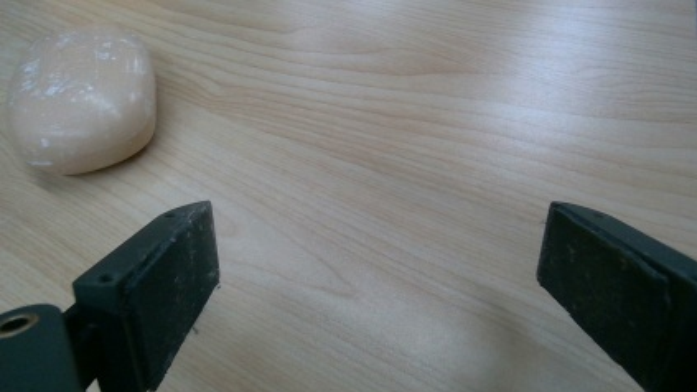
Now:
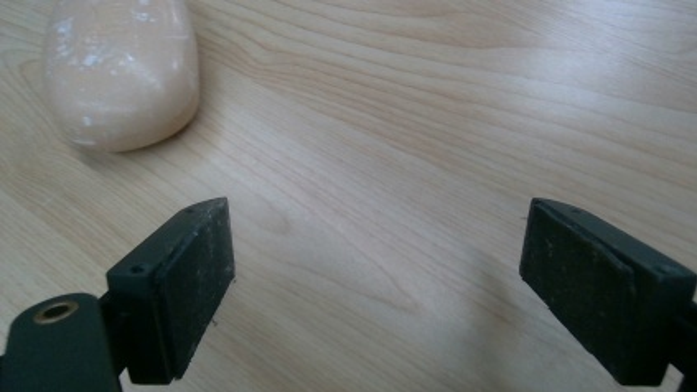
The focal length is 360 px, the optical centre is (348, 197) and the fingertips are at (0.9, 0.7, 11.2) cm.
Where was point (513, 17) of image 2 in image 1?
[438, 50]
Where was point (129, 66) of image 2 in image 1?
[88, 94]
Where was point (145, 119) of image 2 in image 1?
[102, 140]
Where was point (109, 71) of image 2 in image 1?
[69, 99]
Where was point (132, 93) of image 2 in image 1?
[90, 116]
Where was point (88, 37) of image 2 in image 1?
[52, 73]
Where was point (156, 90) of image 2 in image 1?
[112, 114]
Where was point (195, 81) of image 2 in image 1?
[151, 109]
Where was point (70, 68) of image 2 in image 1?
[32, 98]
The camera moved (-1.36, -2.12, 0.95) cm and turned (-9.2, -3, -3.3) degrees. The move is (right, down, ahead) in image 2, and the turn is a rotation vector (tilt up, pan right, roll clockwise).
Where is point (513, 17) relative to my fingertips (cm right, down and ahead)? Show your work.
Match in image 1: (438, 50)
Lens distortion: small
Corrected for the turn = (438, 50) rotated by (9.2, 3, 3.3) degrees = (478, -19)
Parallax in y = -19 - 17 = -36 px
Pixels from centre = -19 - 197 = -216 px
Depth = (focal length * move down - pixels from centre * move ahead) / parallax = (360 * (-2.12) - (-216) * 0.95) / (-36) = (-763.2 - (-205.2)) / (-36) = -558 / (-36) = 15.5 cm
Right of the camera = (x - centre x) * depth / focal length = (513 - 348) * 15.5 / 360 = 7.1 cm
Down from the camera = (y - centre y) * depth / focal length = (17 - 197) * 15.5 / 360 = -7.8 cm
Offset = (right, down, depth) - fingertips = (7.1, -7.8, 15.5) - (0.9, 0.7, 11.2) = (6.2, -8.5, 4.3) cm
Between the fingers? no
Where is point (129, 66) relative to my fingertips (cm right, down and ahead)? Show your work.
Match in image 1: (88, 94)
Lens distortion: small
Corrected for the turn = (88, 94) rotated by (9.2, 3, 3.3) degrees = (108, 18)
Parallax in y = 18 - 66 = -48 px
Pixels from centre = 18 - 197 = -179 px
Depth = (focal length * move down - pixels from centre * move ahead) / parallax = (360 * (-2.12) - (-179) * 0.95) / (-48) = (-763.2 - (-170.05)) / (-48) = -593.15 / (-48) = 12.4 cm
Right of the camera = (x - centre x) * depth / focal length = (129 - 348) * 12.4 / 360 = -7.5 cm
Down from the camera = (y - centre y) * depth / focal length = (66 - 197) * 12.4 / 360 = -4.5 cm
Offset = (right, down, depth) - fingertips = (-7.5, -4.5, 12.4) - (0.9, 0.7, 11.2) = (-8.4, -5.2, 1.2) cm
Between the fingers? no
